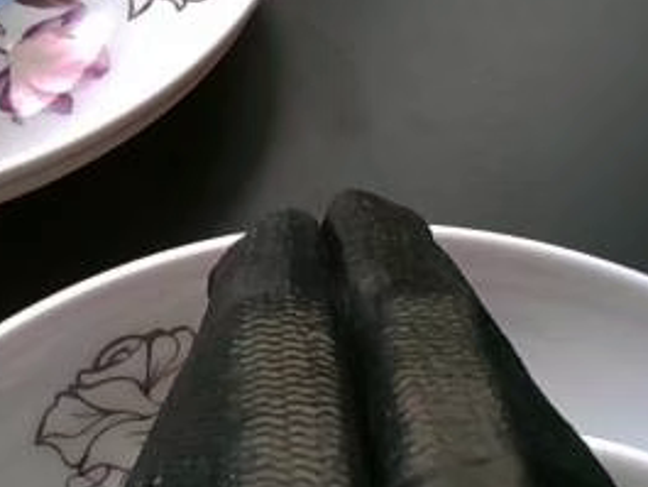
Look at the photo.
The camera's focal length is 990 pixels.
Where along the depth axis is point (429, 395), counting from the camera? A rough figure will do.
Looks like 0.07 m.
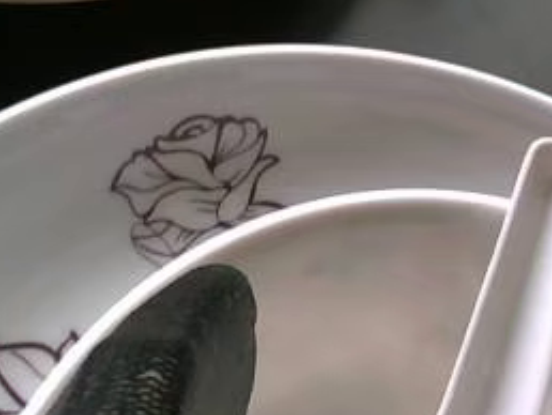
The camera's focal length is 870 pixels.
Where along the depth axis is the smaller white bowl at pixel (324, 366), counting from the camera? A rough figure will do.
Looks like 0.16 m.
